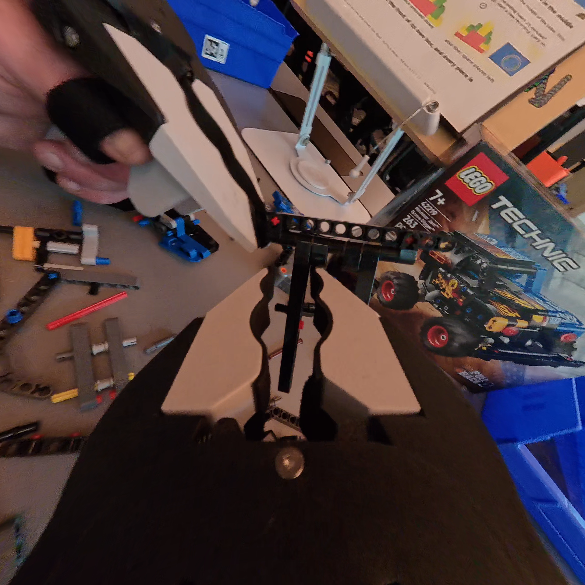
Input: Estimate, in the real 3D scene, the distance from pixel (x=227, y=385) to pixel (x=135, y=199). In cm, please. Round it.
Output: 12 cm
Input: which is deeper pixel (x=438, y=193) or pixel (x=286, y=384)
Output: pixel (x=438, y=193)
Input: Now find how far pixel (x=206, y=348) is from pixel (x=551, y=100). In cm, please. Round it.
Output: 39 cm
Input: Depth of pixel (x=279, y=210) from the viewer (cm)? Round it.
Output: 31 cm
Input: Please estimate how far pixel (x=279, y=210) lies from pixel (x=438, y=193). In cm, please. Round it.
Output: 17 cm
